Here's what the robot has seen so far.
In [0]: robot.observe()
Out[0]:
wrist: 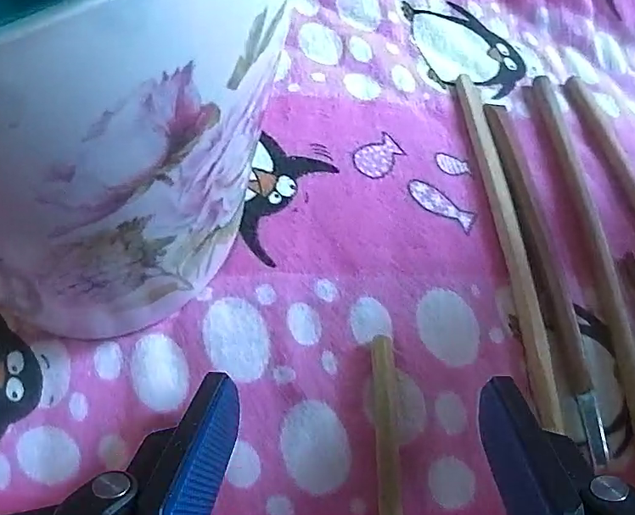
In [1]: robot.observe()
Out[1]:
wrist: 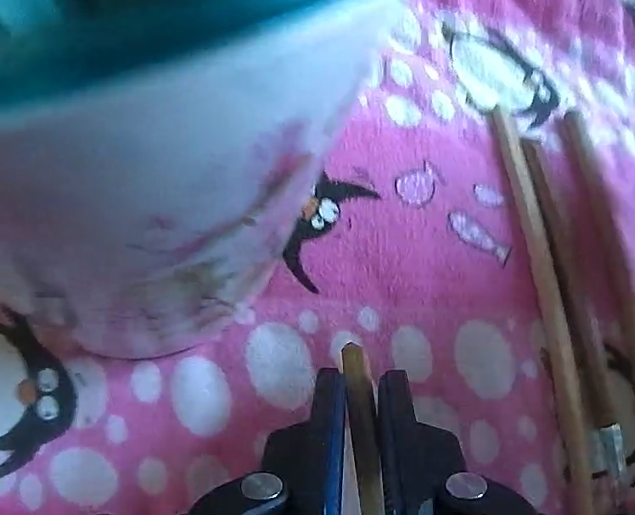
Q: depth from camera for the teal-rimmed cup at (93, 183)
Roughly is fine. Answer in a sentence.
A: Its depth is about 0.05 m.
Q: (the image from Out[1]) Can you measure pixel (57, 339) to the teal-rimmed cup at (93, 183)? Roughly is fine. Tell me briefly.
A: Somewhere around 0.10 m.
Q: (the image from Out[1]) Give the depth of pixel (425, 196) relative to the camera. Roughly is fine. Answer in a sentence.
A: I'd estimate 0.17 m.
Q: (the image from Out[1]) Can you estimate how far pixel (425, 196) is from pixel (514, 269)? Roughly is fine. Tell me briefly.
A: Approximately 0.04 m.
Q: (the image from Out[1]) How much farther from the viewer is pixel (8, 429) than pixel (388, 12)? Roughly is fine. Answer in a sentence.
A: Pixel (8, 429) sits 0.06 m further back.
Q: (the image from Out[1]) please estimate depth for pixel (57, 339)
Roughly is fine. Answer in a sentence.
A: I'd say 0.13 m.
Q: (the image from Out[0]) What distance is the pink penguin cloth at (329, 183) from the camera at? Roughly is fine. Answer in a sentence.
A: The depth is 0.17 m.
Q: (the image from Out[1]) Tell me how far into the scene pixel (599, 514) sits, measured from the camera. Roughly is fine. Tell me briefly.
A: About 0.13 m from the camera.
